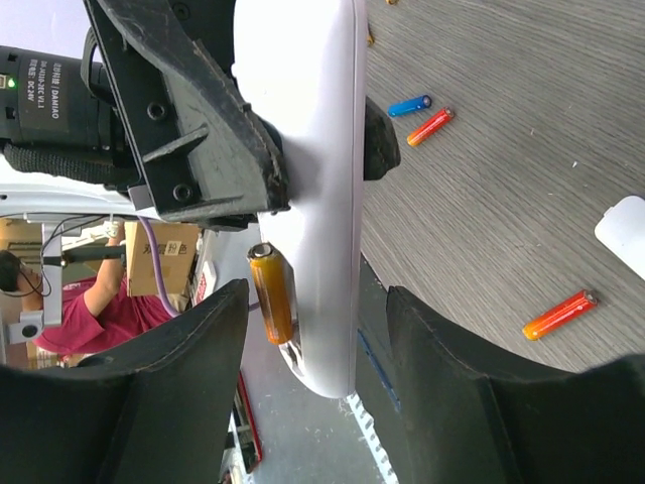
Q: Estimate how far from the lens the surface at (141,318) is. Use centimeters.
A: About 171.4 cm from the camera.
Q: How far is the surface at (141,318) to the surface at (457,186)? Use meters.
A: Around 1.724 m.
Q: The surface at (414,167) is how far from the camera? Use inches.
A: About 12.9 in.
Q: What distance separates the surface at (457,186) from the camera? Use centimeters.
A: Depth: 28.8 cm.
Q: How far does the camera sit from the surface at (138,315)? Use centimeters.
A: It's 169.3 cm away.
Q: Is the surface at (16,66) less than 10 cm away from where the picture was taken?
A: no
